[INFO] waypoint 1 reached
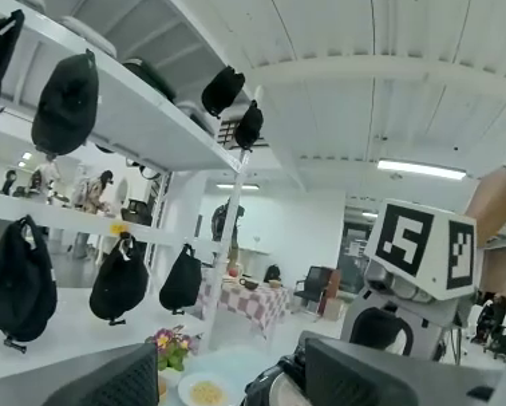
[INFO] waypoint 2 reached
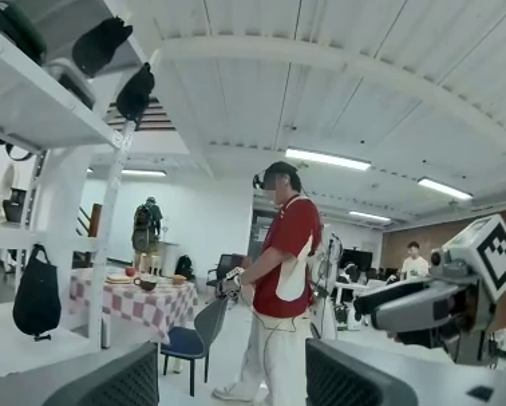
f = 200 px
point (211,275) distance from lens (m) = 3.74
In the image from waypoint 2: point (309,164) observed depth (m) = 3.69
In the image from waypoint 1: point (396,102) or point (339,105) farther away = point (339,105)
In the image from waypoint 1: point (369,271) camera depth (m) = 0.18
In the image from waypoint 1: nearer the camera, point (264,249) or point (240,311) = point (240,311)
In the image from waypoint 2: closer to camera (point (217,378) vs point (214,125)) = point (217,378)
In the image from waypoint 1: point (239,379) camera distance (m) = 0.43
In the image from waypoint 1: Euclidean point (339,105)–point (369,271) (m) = 2.66
